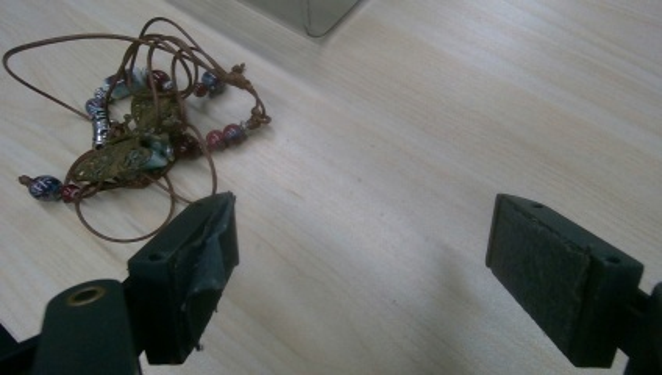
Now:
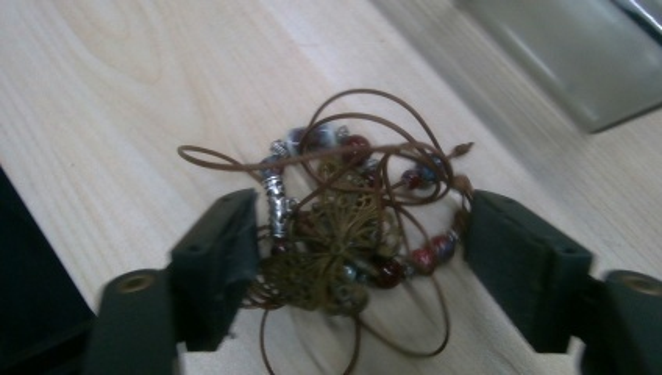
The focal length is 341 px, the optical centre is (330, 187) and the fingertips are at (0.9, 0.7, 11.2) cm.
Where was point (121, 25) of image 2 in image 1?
out of view
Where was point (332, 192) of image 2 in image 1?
[137, 101]
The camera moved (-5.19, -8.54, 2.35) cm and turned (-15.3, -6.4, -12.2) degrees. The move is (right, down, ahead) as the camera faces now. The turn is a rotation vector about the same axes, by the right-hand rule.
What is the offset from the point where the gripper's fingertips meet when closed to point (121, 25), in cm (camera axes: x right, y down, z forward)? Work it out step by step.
Match in image 1: out of view, so can't triangulate
Estimated depth ≈ 12.7 cm
Right of the camera = (x − centre x) × depth ÷ focal length = (121 − 330) × 12.7 ÷ 341 = -7.8 cm
Down from the camera = (y − centre y) × depth ÷ focal length = (25 − 187) × 12.7 ÷ 341 = -6.0 cm
Offset = (right, down, depth) − fingertips = (-7.8, -6.0, 12.7) − (0.9, 0.7, 11.2) = (-8.7, -6.7, 1.5) cm
Between the fingers? no
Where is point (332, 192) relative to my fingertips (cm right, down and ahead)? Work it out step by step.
Match in image 1: (137, 101)
Lens distortion: small
With the camera's turn undone = (137, 101) rotated by (15.3, 6.4, 12.2) degrees = (198, -37)
Shift in y = -37 − 192 = -229 px
Pixels from centre = -37 − 187 = -224 px
Depth = (focal length × move down − pixels from centre × move ahead) ÷ shift = (341 × (-8.54) − (-224) × 2.35) ÷ (-229) = (-2912.14 − (-526.4)) ÷ (-229) = -2385.74 ÷ (-229) = 10.4 cm
Right of the camera = (x − centre x) × depth ÷ focal length = (332 − 330) × 10.4 ÷ 341 = 0.1 cm
Down from the camera = (y − centre y) × depth ÷ focal length = (192 − 187) × 10.4 ÷ 341 = 0.2 cm
Offset = (right, down, depth) − fingertips = (0.1, 0.2, 10.4) − (0.9, 0.7, 11.2) = (-0.8, -0.5, -0.8) cm
Between the fingers? yes
